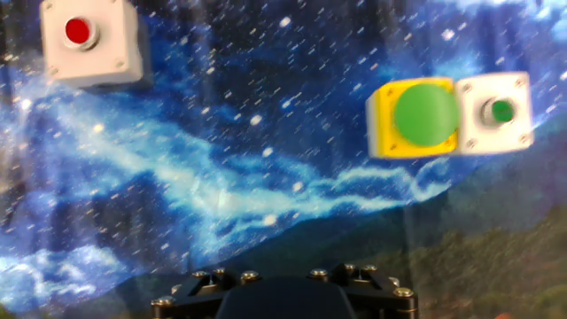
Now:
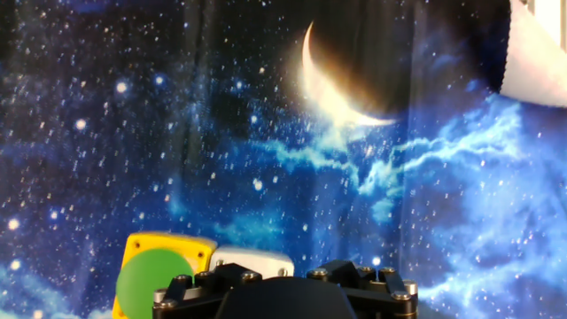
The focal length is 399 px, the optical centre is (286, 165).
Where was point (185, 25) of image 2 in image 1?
out of view
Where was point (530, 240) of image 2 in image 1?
out of view
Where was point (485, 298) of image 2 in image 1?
out of view
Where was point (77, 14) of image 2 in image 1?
out of view
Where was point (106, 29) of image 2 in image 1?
out of view
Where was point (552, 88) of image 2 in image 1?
out of view
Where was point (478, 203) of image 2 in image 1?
out of view
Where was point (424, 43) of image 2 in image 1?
out of view
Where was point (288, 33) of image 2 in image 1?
out of view
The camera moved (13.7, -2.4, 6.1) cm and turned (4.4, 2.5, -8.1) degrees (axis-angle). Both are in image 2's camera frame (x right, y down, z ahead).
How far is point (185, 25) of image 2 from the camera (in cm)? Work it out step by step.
Same point in image 1: out of view, so can't triangulate
Depth ≈ 42.4 cm
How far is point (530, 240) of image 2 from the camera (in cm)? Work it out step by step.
Same point in image 1: out of view, so can't triangulate
Depth ≈ 43.3 cm
